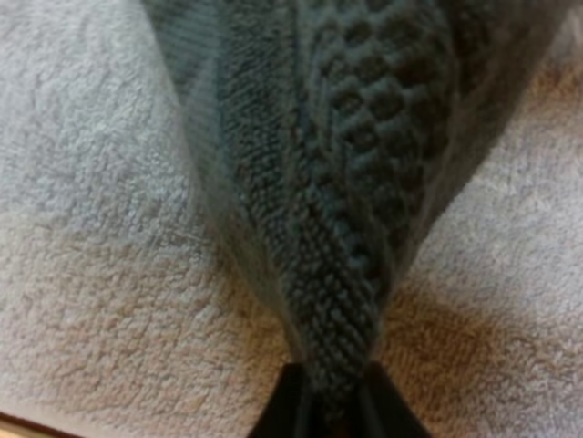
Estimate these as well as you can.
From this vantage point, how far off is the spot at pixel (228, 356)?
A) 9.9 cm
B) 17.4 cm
B
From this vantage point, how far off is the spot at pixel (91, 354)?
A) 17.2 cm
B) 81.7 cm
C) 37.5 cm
A
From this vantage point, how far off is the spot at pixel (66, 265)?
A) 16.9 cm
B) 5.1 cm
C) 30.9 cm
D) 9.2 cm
A
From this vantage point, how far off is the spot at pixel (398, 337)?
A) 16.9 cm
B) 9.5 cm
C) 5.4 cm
A
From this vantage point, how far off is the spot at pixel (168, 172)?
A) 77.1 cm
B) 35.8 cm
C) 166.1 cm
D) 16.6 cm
D
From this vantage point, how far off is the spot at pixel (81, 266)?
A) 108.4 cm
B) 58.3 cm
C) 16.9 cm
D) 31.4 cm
C
